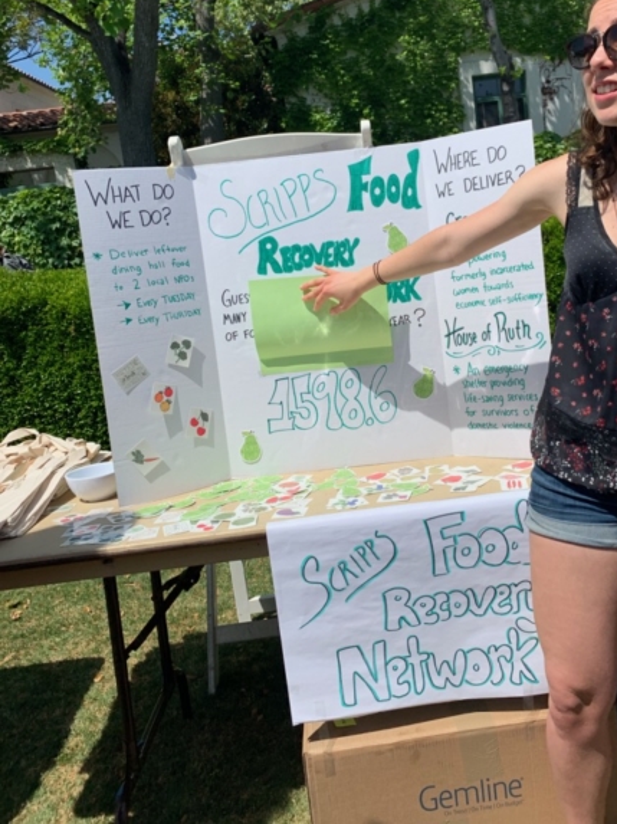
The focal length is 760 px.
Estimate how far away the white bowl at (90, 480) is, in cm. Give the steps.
Edges: (66, 482), (114, 471)
Actual size ~ 14.4 cm
Size in pixels = sqrt((114 - 66)**2 + (482 - 471)**2) = 49 px
Depth = focal length * actual size / size in pixels = 760 * 14.4 / 49 = 223.3 cm
